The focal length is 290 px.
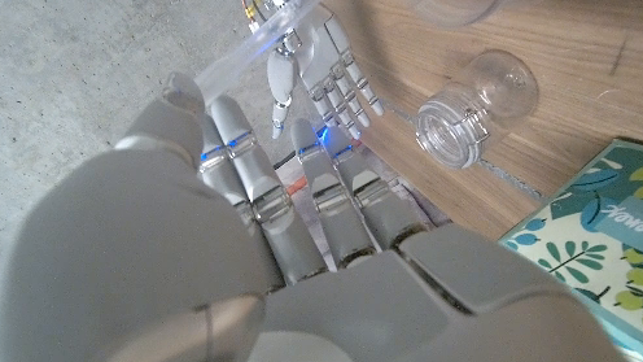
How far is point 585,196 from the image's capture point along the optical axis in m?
0.23

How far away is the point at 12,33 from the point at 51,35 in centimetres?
6.3

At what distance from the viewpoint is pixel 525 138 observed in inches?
13.41

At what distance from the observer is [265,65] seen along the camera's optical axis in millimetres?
875

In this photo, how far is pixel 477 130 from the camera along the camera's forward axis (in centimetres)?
27.4

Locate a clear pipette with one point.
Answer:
[285, 16]

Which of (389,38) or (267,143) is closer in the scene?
(389,38)

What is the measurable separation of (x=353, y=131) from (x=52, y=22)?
0.68 m

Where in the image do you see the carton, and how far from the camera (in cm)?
(630, 253), 19.2 cm

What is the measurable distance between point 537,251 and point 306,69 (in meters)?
0.33

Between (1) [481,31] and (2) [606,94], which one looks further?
(1) [481,31]

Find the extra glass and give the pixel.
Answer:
(463,120)

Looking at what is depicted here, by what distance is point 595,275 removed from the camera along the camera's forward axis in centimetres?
19.4

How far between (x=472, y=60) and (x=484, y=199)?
25.2 centimetres

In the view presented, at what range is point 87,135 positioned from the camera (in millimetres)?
738

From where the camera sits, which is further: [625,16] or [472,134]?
[472,134]

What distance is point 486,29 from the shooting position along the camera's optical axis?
299 millimetres

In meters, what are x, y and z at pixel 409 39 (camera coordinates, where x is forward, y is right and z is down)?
(0.415, 0.117, -0.175)

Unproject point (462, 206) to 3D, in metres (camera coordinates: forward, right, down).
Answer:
(0.582, 0.273, 0.048)

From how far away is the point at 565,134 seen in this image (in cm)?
29.4
